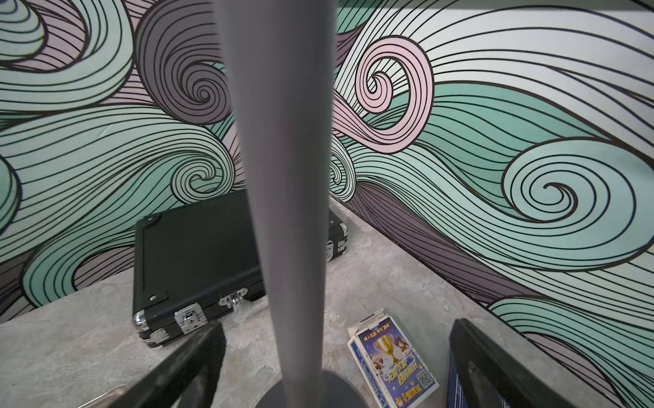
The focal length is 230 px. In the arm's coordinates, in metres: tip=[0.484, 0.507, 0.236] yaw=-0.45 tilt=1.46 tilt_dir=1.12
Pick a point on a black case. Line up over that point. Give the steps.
Black case: pixel (196, 258)
Going straight down, the gripper lands: below the image
Offset right in the image ≈ -0.190 m
Offset up in the image ≈ 0.182 m
Image right, in the arm's axes = (cos(yaw), sin(yaw)) = (cos(-0.45), sin(-0.45)) = (0.900, -0.435)
Image up, in the arm's axes = (-sin(yaw), cos(yaw)) = (0.435, 0.900)
Move = offset right × image right + offset up × image up = -0.190 × (0.900, -0.435) + 0.182 × (0.435, 0.900) = (-0.092, 0.246) m
New position = tip + move = (0.484, 0.507) + (-0.092, 0.246) = (0.392, 0.753) m
Length of the move = √((-0.092)² + 0.246²) = 0.263 m
Lined up to begin with (within 0.02 m)? 0.263 ≥ 0.02, so no
